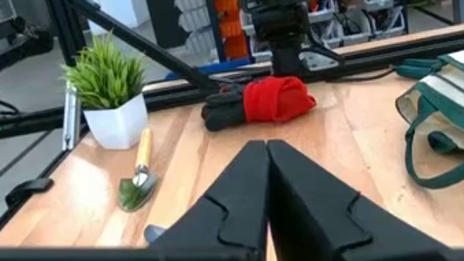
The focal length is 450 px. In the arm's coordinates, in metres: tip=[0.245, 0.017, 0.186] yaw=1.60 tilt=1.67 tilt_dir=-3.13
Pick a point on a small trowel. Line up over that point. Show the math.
Small trowel: at (134, 187)
Spot straight below the gripper: below the picture
Gap right in the picture ≈ -0.153 m
Gap up in the picture ≈ 0.356 m
Picture right, in the arm's axes = (cos(yaw), sin(yaw)) = (cos(1.60), sin(1.60)) = (-0.029, 1.000)
Picture up, in the arm's axes = (-sin(yaw), cos(yaw)) = (-1.000, -0.029)
Move = gap right · picture right + gap up · picture up = -0.153 · (-0.029, 1.000) + 0.356 · (-1.000, -0.029) = (-0.352, -0.163) m
New position = tip + move = (0.245, 0.017) + (-0.352, -0.163) = (-0.107, -0.146) m
Length of the move = √((-0.352)² + (-0.163)²) = 0.388 m
Already lined up (within 0.02 m)? 0.388 ≥ 0.02, so no
